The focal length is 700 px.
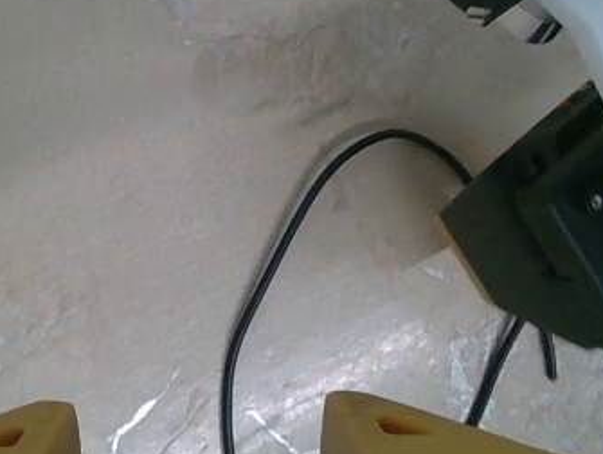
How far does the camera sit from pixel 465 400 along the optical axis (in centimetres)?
27.2

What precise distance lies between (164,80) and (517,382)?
0.172 meters

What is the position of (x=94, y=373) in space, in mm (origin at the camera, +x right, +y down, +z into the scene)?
(-64, 46, 215)

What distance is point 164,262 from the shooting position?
0.732 feet

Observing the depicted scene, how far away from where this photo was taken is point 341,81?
24.7cm

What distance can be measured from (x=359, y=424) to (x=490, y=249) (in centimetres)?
14.1

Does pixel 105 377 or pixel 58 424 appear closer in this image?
pixel 58 424

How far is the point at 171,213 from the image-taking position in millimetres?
223

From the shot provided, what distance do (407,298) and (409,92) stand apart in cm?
7.3

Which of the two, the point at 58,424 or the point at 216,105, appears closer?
the point at 58,424

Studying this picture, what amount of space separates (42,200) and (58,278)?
24 millimetres

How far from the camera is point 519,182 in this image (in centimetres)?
19.1

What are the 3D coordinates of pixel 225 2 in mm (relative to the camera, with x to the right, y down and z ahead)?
(-25, -75, 228)

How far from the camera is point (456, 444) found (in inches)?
3.18

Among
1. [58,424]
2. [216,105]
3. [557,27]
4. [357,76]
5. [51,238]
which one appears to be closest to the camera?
[58,424]

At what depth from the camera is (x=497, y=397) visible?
0.910 feet

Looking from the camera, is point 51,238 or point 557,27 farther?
point 51,238

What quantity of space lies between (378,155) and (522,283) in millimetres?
68

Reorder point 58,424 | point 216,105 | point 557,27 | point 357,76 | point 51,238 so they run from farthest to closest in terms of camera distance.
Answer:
point 357,76 > point 216,105 > point 51,238 > point 557,27 > point 58,424

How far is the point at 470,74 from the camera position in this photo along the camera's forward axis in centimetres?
26.9

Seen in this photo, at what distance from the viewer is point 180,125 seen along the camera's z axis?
224 millimetres

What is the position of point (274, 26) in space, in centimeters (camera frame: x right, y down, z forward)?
(-0.9, -6.8, 23.6)

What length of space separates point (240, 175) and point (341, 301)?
0.186 feet
